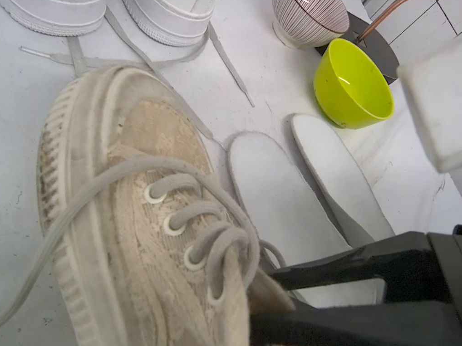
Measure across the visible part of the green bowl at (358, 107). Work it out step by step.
Physical size ≈ 9.5 cm
Opposite edges: (325, 51), (373, 123)
Apparent size = √((373 − 325)² + (123 − 51)²) = 87 px
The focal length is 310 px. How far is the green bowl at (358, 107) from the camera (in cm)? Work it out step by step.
Depth = focal length × physical size ÷ apparent size = 310 × 9.5 ÷ 87 = 33.9 cm
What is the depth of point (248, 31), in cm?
37.8
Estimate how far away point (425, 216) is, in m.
0.432
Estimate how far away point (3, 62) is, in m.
0.205
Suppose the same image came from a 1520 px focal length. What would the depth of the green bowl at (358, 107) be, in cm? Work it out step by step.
Depth = focal length × physical size ÷ apparent size = 1520 × 9.5 ÷ 87 = 166.0 cm
